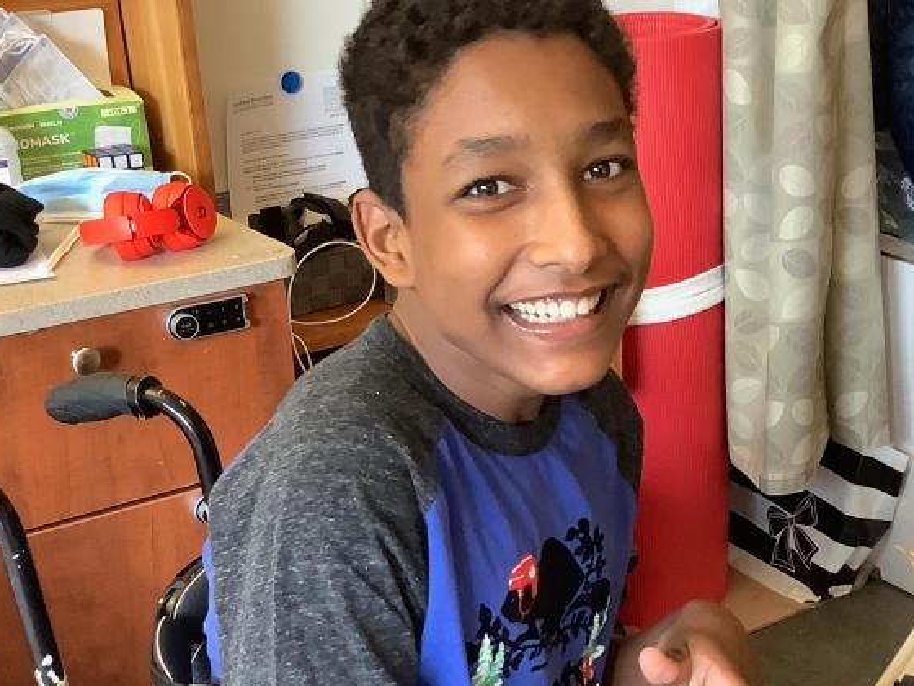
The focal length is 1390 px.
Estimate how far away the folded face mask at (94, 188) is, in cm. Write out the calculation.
Edges: (34, 199), (188, 177)
Actual span: about 19.3 cm
Span in pixels = sqrt((188 - 34)^2 + (199 - 177)^2) = 156 px
Depth = focal length * actual span / span in pixels = 1390 * 19.3 / 156 = 172.0 cm
